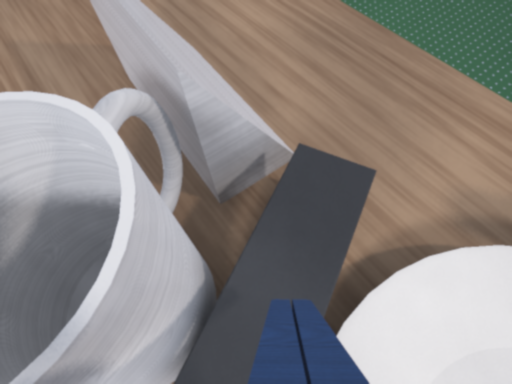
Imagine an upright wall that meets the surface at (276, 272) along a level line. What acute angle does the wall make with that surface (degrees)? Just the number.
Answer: 90
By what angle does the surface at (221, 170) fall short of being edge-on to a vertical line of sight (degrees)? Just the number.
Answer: 0
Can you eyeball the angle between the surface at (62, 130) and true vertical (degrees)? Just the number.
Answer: 0
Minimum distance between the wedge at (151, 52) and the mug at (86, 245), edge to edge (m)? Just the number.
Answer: 0.005
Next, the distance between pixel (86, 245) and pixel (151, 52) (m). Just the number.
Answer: 0.103
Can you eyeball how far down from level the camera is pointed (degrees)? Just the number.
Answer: 61
